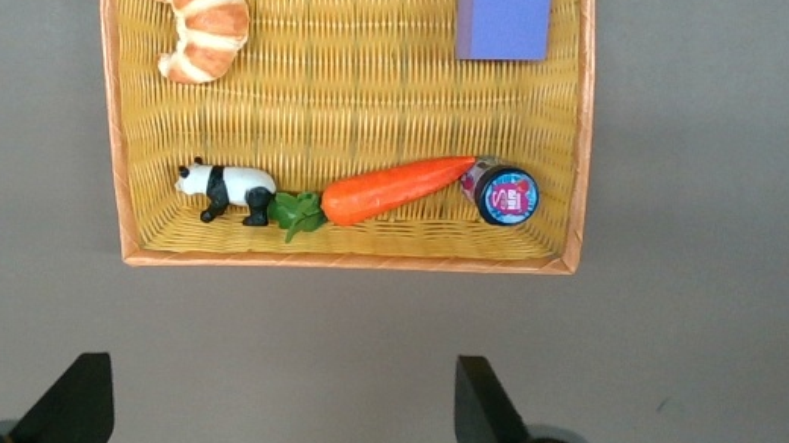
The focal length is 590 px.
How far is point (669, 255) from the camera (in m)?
0.561
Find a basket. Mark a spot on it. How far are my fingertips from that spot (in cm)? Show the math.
Where the fingertips would meet: pixel (283, 391), depth ≈ 16.4 cm
Basket: pixel (348, 82), depth ≈ 53.7 cm
Forward = object depth - fingertip depth = 53.7 - 16.4 = 37.3 cm
Right of the fingertips ≈ 3.6 cm
Down from the fingertips ≈ -14.1 cm
Total distance = sqrt(forward^2 + right^2 + down^2) = sqrt(37.3^2 + 3.6^2 + (-14.1)^2) = 40.0 cm
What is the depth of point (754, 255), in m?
0.559
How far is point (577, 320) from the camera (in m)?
0.573
